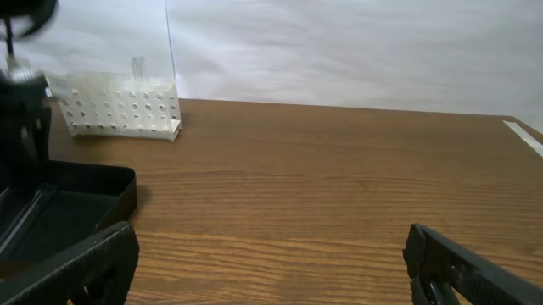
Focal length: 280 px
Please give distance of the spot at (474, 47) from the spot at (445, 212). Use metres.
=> 0.401 m.
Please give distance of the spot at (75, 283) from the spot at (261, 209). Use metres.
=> 0.283 m.
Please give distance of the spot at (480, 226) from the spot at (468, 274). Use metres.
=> 0.351 m.
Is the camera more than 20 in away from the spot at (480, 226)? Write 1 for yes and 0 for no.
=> 0
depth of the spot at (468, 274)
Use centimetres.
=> 7.0 cm.
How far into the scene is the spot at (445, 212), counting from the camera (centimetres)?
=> 36.2 cm.
